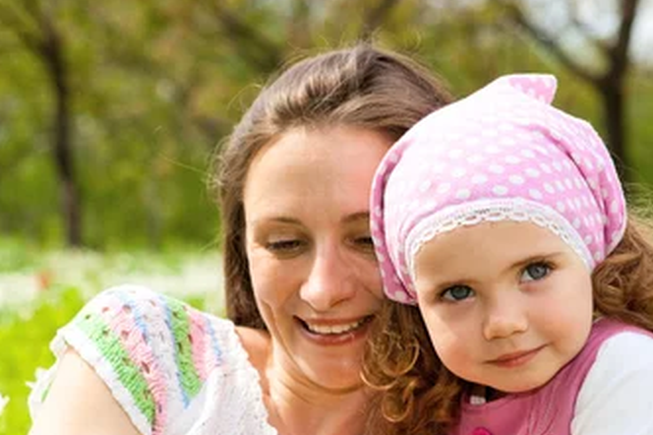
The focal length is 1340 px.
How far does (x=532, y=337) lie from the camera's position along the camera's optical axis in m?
2.01

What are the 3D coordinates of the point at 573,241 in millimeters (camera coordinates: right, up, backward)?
(375, -36, -2054)

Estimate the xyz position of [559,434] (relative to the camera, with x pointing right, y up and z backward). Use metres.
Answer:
(0.36, -0.33, -2.06)

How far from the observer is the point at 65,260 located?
13311 mm

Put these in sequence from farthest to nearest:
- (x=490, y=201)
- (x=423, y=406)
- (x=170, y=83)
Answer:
(x=170, y=83), (x=423, y=406), (x=490, y=201)

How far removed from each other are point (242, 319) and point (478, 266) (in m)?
1.04

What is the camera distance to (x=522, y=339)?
2.01m

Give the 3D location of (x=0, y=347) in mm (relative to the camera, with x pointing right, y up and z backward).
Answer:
(-1655, -659, -6762)

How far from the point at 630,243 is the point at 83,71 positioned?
2558cm

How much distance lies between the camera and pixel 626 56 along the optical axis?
1728cm

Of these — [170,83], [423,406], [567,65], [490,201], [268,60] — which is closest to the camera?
[490,201]

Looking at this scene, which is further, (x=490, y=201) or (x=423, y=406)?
(x=423, y=406)

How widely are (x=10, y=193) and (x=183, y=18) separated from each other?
18789mm

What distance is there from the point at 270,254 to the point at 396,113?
35 cm

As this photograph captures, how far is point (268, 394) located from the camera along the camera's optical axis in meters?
2.58

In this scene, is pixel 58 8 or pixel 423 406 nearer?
pixel 423 406

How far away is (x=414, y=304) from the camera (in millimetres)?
2304

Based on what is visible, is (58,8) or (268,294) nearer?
(268,294)

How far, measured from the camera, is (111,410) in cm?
236

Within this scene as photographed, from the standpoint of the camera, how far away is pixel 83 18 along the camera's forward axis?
25432mm

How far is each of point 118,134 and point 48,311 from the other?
26.3 metres

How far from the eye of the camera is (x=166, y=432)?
246 centimetres

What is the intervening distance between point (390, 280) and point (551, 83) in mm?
475
